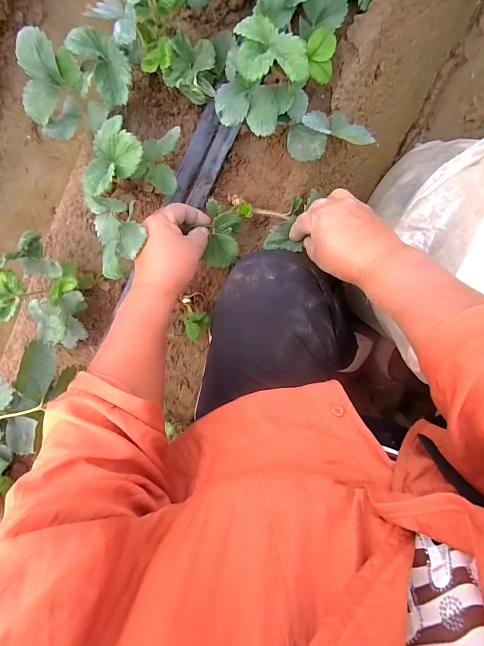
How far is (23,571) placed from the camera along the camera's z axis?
0.168 metres

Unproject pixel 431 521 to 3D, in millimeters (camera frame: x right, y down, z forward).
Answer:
(100, 104, 177)

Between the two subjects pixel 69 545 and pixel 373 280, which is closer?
pixel 69 545

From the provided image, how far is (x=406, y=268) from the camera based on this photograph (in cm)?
30.0

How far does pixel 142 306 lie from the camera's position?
13.22 inches

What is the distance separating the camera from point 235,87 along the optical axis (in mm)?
372

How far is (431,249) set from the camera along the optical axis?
1.343 feet

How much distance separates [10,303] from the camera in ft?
1.388

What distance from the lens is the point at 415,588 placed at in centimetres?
17.5

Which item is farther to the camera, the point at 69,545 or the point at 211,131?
the point at 211,131

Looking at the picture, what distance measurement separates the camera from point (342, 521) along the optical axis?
20.1 cm

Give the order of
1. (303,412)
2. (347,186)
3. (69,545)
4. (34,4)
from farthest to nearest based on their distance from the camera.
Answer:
(34,4)
(347,186)
(303,412)
(69,545)

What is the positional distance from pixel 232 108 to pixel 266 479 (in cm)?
37.4

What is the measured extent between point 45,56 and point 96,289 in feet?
0.892

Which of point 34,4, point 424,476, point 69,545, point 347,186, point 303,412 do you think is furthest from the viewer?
point 34,4

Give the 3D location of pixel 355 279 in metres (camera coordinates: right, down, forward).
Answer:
(0.110, -0.042, 0.329)

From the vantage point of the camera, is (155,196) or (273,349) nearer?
(273,349)

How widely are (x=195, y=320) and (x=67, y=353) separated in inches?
8.62

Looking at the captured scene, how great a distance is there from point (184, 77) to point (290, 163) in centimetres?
16.1

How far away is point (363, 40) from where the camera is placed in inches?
16.47

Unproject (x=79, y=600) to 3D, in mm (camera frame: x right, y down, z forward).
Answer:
(-75, 128, 156)

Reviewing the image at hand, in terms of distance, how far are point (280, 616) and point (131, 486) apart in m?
0.149

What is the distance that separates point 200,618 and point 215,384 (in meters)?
0.252
